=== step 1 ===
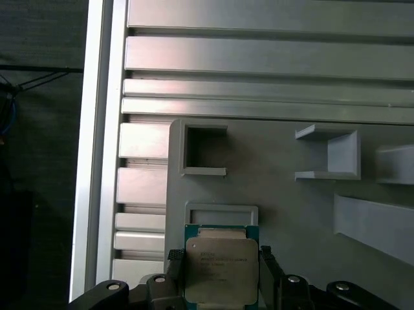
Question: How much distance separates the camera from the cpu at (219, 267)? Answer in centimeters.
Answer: 14.9 centimeters

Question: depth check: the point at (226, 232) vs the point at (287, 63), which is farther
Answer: the point at (287, 63)

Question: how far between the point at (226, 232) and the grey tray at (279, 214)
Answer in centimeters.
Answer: 7.4 centimeters

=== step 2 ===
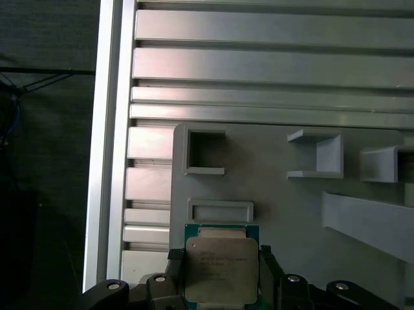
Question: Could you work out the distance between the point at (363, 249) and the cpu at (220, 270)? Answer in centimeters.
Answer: 16.3 centimeters

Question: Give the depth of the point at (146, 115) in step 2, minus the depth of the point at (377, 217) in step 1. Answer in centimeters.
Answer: 9.0 centimeters

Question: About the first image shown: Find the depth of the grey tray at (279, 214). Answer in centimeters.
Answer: 21.4 centimeters

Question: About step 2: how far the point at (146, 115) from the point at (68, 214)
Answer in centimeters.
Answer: 104.8 centimeters

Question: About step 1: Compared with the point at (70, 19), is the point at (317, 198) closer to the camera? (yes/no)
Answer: yes

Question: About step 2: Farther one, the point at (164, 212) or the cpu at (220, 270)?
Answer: the point at (164, 212)

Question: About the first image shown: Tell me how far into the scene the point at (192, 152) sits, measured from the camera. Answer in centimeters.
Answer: 21.0 centimeters

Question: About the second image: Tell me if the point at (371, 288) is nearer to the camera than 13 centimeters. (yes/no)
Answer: no

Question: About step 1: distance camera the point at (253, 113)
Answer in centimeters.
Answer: 22.6 centimeters

